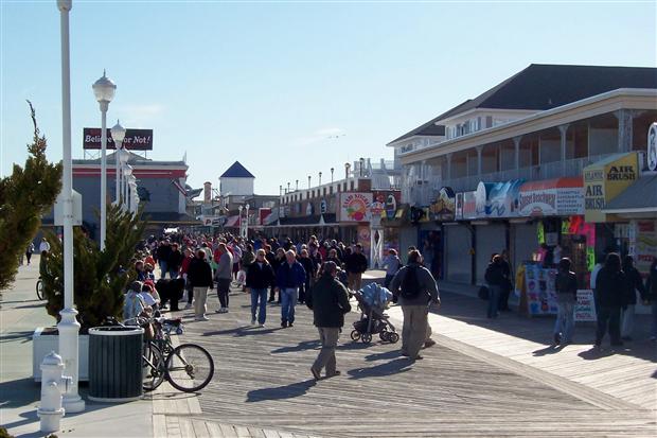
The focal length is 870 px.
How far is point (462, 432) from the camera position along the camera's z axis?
9656mm

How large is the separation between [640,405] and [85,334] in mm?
7596

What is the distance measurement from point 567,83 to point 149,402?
1420 inches

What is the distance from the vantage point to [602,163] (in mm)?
22406

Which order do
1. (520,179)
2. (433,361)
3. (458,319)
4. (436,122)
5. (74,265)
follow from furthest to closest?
1. (436,122)
2. (520,179)
3. (458,319)
4. (433,361)
5. (74,265)

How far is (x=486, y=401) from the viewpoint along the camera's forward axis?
451 inches

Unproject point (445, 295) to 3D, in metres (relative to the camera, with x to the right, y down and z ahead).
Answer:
(4.07, 2.65, 30.25)

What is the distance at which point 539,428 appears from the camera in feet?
32.4

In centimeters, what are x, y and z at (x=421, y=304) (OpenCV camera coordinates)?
(160, 148, 1498)

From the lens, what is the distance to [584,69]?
4409 centimetres

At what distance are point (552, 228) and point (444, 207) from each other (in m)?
8.57

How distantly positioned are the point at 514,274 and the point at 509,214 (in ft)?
12.9

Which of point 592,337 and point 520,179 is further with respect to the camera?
point 520,179

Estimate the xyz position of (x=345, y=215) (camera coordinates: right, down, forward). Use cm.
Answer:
(92, -17, 4566)

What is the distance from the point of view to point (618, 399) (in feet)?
38.3

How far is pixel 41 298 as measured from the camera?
77.1ft

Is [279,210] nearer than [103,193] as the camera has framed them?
No

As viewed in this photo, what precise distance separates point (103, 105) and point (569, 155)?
798 inches

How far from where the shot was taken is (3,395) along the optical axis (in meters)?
11.2

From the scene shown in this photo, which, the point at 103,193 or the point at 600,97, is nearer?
the point at 103,193

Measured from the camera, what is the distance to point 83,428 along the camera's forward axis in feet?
30.6

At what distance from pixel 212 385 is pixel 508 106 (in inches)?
1308

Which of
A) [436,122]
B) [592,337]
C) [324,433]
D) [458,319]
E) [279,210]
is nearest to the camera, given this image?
[324,433]
